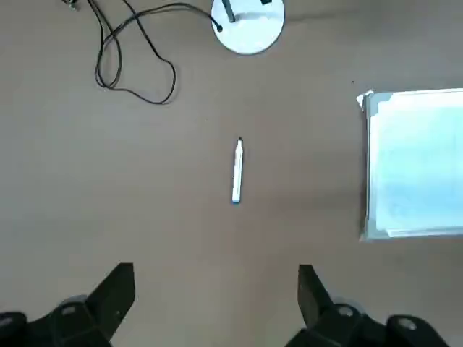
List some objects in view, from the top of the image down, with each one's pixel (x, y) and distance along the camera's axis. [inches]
white round base: [256, 27]; 21.1 in
black cable: [108, 34]; 21.9 in
white marker pen: [239, 150]; 22.7 in

